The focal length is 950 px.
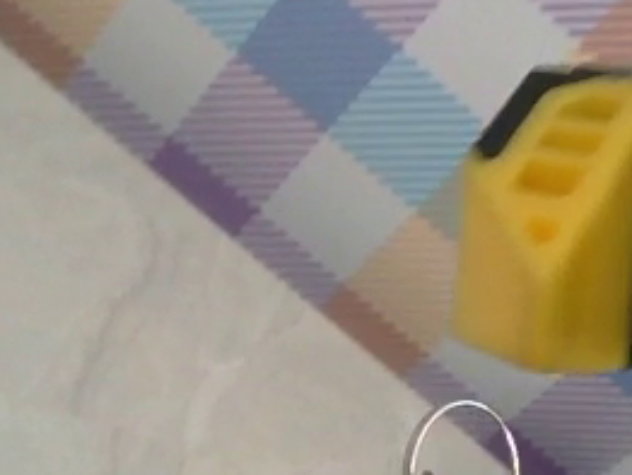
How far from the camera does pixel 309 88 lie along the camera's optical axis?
697 millimetres

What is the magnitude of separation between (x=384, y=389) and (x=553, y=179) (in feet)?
1.74

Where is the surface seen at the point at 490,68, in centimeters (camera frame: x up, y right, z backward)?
(11.8, 12.3, -65.1)

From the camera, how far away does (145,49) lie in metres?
0.72

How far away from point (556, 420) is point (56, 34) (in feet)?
1.61

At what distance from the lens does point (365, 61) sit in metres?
0.68

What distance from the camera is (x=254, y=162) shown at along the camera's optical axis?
735mm

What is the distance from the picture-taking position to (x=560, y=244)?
0.446 ft

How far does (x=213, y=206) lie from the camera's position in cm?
76.2

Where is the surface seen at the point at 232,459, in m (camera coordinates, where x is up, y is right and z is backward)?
(-0.123, -0.045, -0.542)

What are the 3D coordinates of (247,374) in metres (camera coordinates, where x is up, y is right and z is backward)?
(-0.084, -0.041, -0.595)

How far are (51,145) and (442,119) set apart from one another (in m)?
0.27

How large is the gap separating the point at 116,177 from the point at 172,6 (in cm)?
14.2

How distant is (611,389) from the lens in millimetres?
723

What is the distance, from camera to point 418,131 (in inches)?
27.01

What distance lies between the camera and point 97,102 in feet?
2.47

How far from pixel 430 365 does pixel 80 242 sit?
12.24 inches

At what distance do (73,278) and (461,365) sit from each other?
330 millimetres
